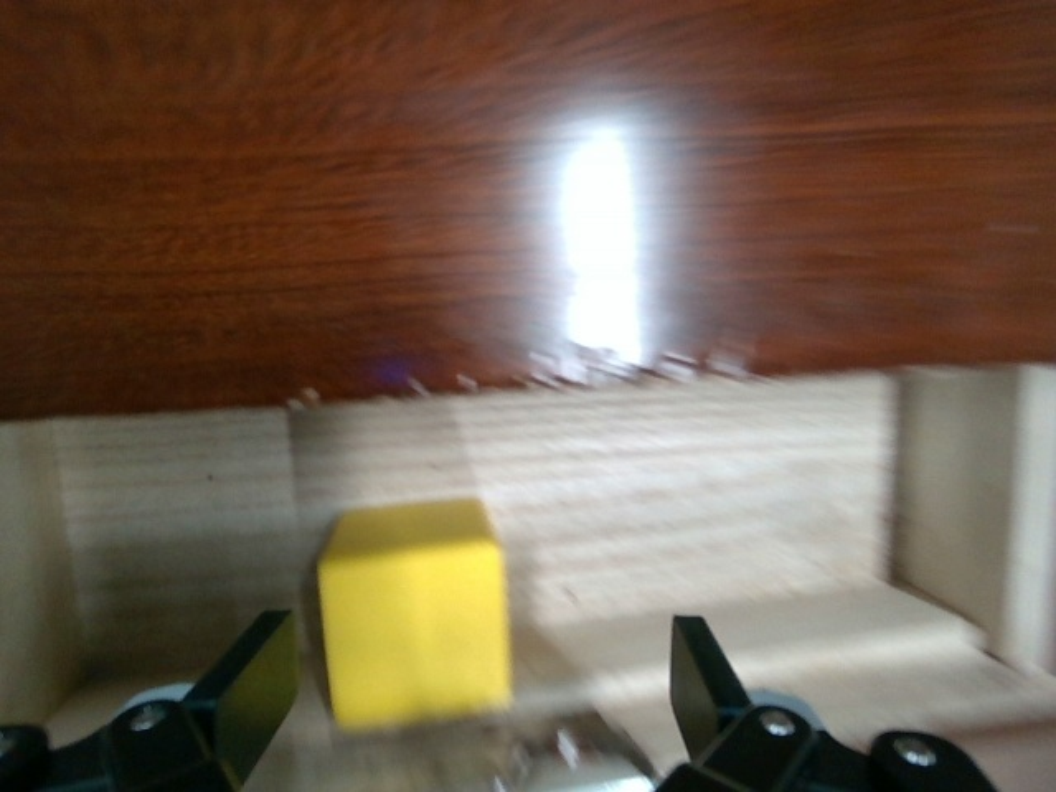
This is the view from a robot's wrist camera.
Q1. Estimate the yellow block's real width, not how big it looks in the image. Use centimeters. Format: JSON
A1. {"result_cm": 5.0}

